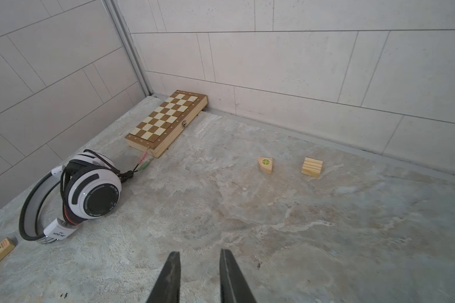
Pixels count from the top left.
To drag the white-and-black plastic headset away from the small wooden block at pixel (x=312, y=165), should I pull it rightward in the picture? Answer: No.
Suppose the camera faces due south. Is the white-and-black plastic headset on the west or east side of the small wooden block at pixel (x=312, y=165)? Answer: East.
